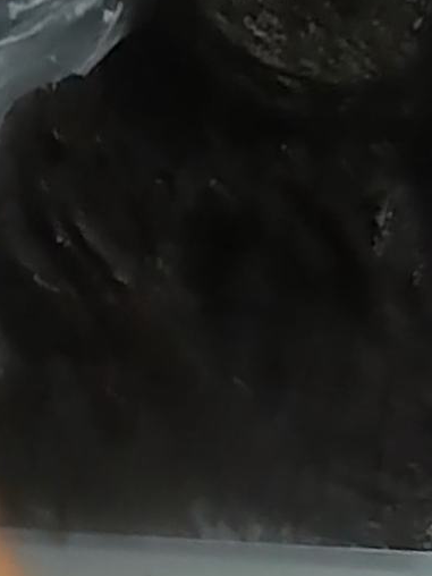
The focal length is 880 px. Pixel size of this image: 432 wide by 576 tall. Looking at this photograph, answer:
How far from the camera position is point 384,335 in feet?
1.774

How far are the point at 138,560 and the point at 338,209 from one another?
26.0 cm

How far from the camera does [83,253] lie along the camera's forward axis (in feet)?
1.770

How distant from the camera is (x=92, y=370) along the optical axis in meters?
0.543

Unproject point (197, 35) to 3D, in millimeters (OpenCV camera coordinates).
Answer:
(-15, -168, 633)

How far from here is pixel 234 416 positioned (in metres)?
0.539

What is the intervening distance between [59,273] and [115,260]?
0.037 metres

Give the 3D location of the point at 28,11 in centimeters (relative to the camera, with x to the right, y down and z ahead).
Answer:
(-13.5, -19.5, 65.3)

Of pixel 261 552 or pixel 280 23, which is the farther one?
pixel 280 23

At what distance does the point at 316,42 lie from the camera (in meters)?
0.635

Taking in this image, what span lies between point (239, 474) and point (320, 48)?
0.959ft

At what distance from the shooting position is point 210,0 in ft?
2.077

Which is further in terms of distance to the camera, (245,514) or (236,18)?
(236,18)

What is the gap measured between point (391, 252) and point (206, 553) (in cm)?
23.6

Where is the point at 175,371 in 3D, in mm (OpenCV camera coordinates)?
(-25, 51, 534)

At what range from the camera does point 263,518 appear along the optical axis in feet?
1.794

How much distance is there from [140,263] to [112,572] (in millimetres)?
186

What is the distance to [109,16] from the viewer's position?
0.684 meters

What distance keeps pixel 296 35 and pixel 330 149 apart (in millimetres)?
81

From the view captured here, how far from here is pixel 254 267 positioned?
0.552 meters
